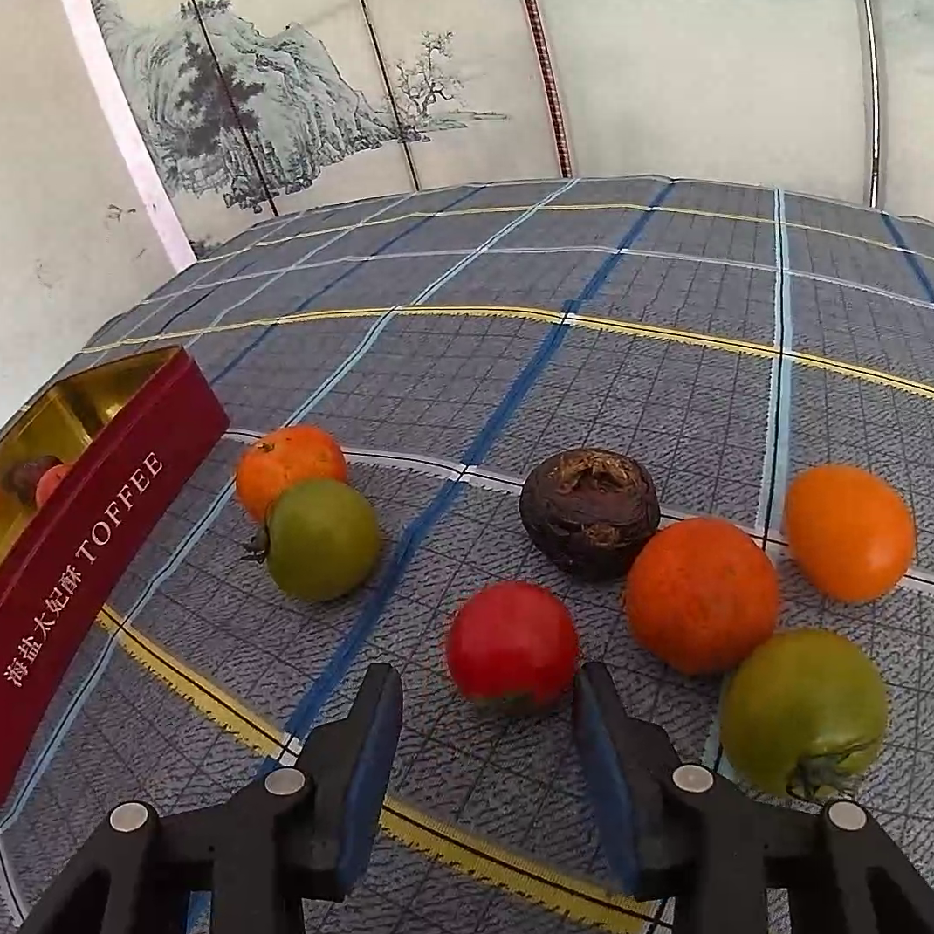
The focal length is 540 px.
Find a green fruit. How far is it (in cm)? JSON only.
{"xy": [806, 702], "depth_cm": 8.2}
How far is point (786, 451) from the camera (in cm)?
16.2
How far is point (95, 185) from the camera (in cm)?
110.4
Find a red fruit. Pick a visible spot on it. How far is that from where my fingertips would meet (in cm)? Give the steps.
Where the fingertips would meet: at (491, 690), depth ≈ 12.9 cm
Red fruit: at (511, 642), depth ≈ 11.0 cm
Ahead = object depth − fingertip depth = 11.0 − 12.9 = -1.9 cm
Right of the fingertips ≈ 0.4 cm
Down from the fingertips ≈ -1.6 cm
Total distance = √(ahead² + right² + down²) = √((-1.9)² + 0.4² + (-1.6)²) = 2.5 cm
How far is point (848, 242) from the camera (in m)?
0.276
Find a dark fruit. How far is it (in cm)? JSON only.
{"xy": [587, 504], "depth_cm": 13.6}
